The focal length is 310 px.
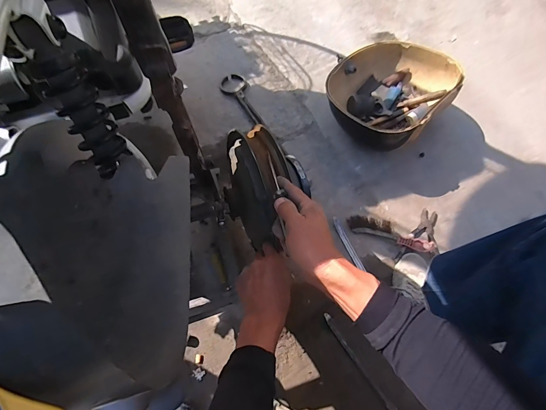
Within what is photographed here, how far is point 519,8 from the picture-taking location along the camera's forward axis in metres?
1.318

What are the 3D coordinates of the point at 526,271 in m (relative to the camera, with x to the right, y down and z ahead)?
(0.343, 0.090, 0.400)

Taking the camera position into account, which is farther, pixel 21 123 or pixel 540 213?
pixel 540 213

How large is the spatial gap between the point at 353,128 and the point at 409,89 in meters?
0.280

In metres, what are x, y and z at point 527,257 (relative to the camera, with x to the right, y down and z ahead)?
(0.348, 0.072, 0.403)

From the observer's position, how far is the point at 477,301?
490 millimetres

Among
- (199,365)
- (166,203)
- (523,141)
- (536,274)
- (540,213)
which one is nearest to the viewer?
(166,203)

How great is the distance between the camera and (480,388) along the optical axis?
0.291m

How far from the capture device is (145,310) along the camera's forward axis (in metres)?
0.285

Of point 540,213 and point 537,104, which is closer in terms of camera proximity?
point 540,213

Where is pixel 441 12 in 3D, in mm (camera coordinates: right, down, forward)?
(712, -810, 1268)

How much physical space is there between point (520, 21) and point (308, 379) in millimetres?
1669

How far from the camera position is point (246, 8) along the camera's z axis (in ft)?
3.978

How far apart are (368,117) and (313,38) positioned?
422mm

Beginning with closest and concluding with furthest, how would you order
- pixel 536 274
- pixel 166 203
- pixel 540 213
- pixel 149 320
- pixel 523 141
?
pixel 149 320
pixel 166 203
pixel 536 274
pixel 540 213
pixel 523 141

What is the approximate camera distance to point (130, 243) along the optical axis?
1.010ft

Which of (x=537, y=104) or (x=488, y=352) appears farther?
(x=537, y=104)

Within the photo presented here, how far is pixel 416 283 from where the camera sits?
75.5 centimetres

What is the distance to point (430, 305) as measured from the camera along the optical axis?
0.631 metres

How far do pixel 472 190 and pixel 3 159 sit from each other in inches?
41.45

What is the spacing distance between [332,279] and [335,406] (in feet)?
1.628

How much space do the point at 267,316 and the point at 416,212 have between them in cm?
62.4

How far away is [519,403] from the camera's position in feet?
0.889
